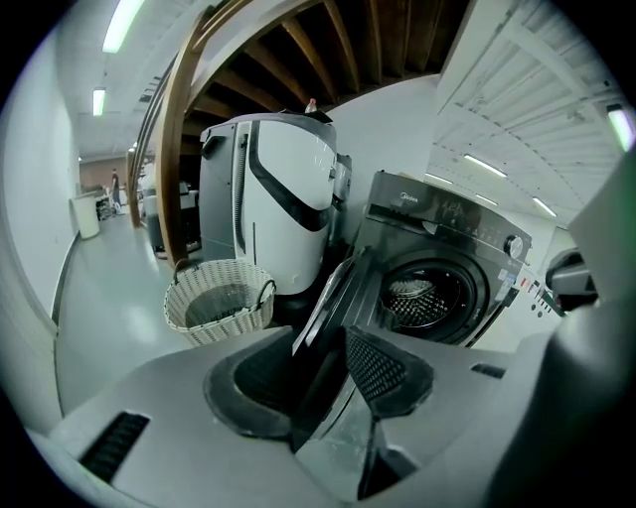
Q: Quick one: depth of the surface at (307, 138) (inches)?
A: approximately 19.3 inches
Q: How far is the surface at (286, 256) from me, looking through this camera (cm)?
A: approximately 65.2 centimeters
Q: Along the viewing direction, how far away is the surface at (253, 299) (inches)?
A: approximately 27.8 inches
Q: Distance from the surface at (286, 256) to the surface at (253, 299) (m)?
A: approximately 0.291 meters
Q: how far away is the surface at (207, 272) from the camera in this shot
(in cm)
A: approximately 59.6 centimeters
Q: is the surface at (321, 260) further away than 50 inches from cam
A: no
